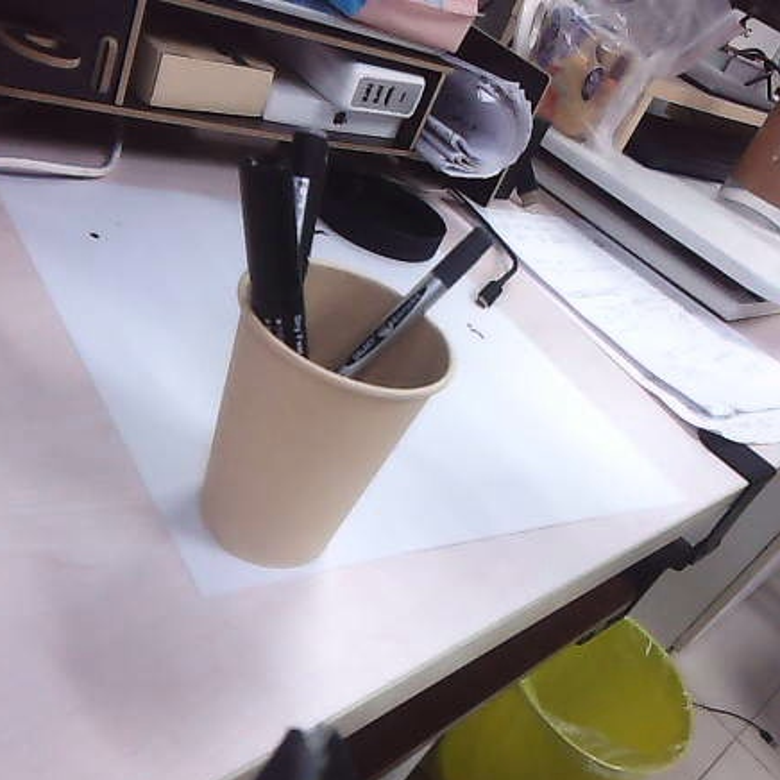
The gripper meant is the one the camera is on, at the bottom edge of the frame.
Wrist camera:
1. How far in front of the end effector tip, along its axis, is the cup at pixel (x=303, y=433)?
About 151 mm.
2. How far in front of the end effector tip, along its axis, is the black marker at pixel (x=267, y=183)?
About 164 mm.
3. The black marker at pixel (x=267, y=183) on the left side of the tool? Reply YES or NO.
YES.
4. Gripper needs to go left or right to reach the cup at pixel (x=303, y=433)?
Left.
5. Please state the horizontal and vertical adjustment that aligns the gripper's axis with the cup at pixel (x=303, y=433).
21 mm left and 41 mm down.
